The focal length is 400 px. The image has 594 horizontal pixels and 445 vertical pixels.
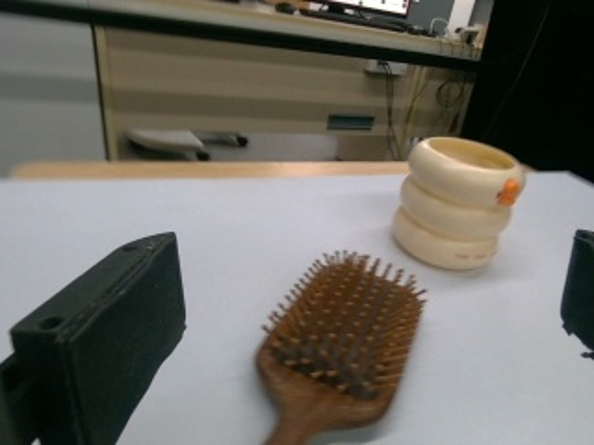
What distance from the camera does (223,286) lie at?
303 mm

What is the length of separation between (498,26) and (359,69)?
514 millimetres

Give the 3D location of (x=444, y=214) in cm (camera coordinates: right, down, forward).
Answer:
(12.5, -0.7, 33.3)

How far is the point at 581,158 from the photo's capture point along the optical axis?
108.1cm

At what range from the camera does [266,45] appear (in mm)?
1103

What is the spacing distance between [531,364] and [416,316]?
88 mm

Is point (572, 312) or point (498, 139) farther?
point (498, 139)

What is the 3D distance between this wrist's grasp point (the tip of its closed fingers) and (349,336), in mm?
136

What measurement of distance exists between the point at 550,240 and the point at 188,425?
16.49 inches

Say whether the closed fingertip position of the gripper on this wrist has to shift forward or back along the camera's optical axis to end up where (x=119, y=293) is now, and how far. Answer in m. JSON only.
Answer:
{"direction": "back", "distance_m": 0.041}

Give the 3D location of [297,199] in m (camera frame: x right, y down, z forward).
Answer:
(0.002, -0.026, 0.444)

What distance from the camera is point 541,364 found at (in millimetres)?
268

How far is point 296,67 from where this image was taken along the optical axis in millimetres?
1475

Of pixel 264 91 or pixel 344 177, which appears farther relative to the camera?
pixel 264 91

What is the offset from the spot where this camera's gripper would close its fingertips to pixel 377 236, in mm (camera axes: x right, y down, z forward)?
(62, 6, 283)

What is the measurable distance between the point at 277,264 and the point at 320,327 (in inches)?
4.19

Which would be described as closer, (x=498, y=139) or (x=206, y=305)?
(x=206, y=305)

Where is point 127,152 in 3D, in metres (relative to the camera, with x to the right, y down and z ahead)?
(-0.781, -0.322, 1.926)

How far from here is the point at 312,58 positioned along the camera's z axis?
4.840 feet

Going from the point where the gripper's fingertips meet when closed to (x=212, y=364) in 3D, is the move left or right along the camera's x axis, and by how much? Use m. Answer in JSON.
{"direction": "left", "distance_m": 0.068}

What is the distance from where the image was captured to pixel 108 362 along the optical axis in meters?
0.068

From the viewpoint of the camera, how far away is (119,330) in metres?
0.071

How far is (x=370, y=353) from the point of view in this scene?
0.229 metres

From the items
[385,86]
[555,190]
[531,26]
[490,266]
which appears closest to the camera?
[490,266]

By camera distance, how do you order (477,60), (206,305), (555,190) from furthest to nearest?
(477,60) → (555,190) → (206,305)

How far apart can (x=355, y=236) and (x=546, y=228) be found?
0.251 m

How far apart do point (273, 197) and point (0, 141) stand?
3.925 feet
